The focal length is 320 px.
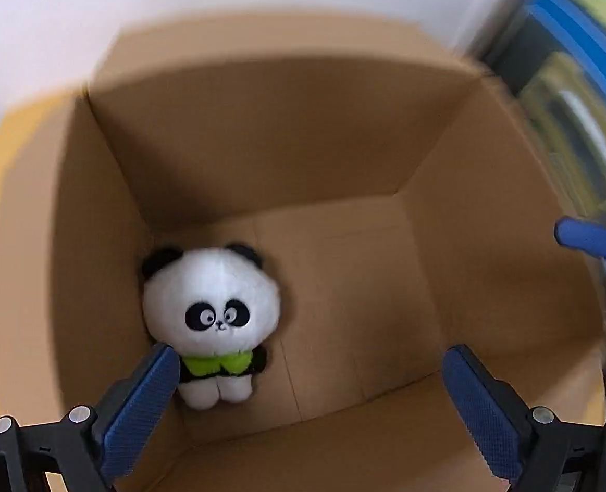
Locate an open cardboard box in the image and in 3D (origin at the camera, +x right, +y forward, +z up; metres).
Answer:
[497,289], at (0.265, 0.376, -0.060)

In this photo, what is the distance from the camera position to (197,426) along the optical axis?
14.87 inches

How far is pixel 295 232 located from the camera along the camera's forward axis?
0.515 metres

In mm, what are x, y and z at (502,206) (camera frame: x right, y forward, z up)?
(256, 353, 50)

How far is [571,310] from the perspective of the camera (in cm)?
26.0

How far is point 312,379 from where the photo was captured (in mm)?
441

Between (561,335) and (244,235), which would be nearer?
(561,335)

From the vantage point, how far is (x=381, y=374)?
1.520 feet

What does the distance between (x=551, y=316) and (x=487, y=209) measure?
16.8 cm

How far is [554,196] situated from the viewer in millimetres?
271

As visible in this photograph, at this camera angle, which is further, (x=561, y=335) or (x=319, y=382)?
(x=319, y=382)

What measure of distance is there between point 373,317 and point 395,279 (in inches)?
3.08

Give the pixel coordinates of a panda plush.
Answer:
(210,305)

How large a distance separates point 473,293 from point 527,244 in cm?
12.8

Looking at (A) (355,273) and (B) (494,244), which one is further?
(A) (355,273)

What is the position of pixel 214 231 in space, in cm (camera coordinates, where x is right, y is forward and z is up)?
(-13.6, 48.4, 2.2)

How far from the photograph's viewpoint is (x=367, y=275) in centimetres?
51.8

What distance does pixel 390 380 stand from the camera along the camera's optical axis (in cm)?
46.1

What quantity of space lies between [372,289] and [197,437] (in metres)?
0.354
